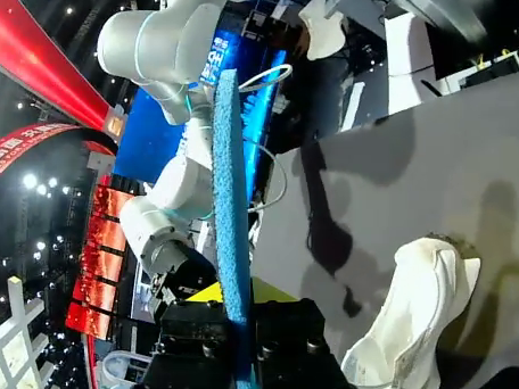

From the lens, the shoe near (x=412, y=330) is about 0.6 ft away.
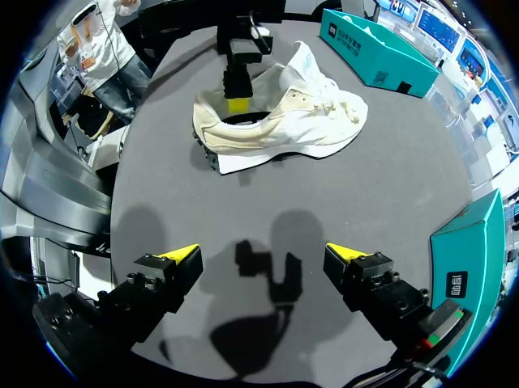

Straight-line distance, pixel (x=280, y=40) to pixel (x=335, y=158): 1.6 ft.
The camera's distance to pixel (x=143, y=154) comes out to 0.9 ft.
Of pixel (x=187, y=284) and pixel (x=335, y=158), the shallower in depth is pixel (x=187, y=284).
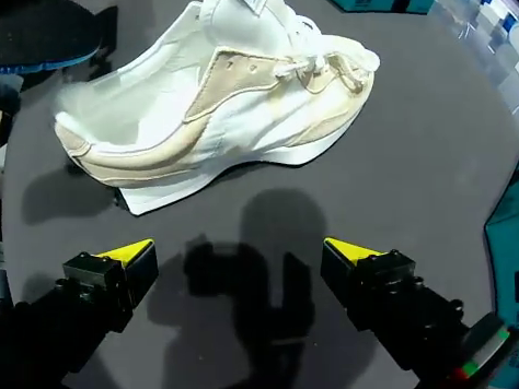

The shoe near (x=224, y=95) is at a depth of 0.4 ft.
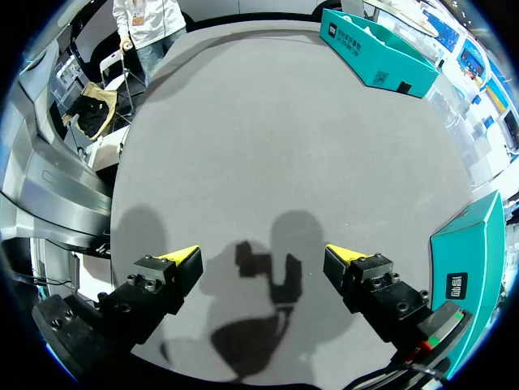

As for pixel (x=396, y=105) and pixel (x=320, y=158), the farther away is pixel (x=396, y=105).
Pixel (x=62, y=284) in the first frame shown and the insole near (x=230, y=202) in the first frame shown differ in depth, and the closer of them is the insole near (x=230, y=202) in the first frame shown.
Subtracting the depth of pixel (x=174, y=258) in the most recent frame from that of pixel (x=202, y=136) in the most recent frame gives 0.7 ft.
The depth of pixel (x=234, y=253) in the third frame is 0.6 ft.
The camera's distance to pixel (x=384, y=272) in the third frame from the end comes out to 0.2 ft.
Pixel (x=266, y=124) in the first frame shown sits 8.0 ft from the camera.
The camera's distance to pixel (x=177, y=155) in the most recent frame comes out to 0.9 ft.
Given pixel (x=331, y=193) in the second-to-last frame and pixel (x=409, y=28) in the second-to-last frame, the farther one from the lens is pixel (x=409, y=28) in the second-to-last frame.
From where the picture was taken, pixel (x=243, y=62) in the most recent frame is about 1.2 ft away.
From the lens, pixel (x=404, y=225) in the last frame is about 0.7 ft away.
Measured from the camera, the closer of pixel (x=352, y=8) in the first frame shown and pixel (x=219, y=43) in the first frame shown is pixel (x=352, y=8) in the first frame shown.
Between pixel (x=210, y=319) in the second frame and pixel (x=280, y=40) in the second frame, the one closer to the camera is pixel (x=210, y=319) in the second frame.
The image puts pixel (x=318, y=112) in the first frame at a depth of 8.0 ft.
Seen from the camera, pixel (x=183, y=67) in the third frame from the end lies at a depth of 1.3 ft.
